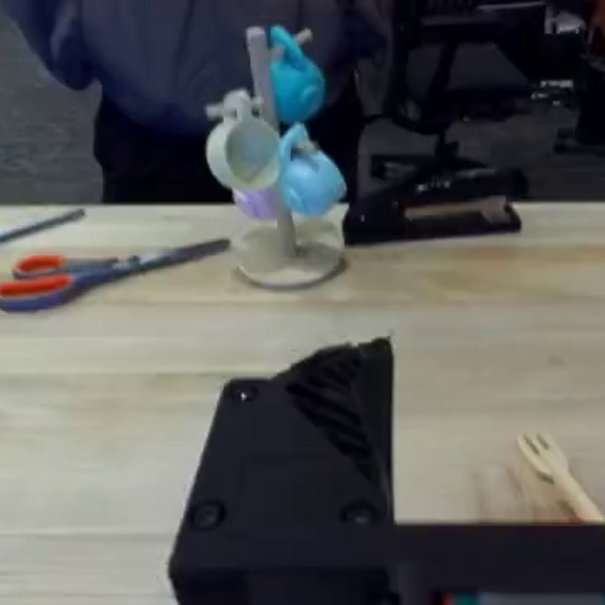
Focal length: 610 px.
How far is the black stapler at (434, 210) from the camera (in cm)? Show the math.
True span ≈ 6.2 cm
Endpoints: (432, 176), (437, 238)
Span in the image = √((437 − 432)² + (238 − 176)²) = 62 px
Distance from the camera = focal length × true span / span in the image = 610 × 6.2 / 62 = 61.0 cm
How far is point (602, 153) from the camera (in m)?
2.731
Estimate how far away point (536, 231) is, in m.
0.641
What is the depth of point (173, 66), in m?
0.777
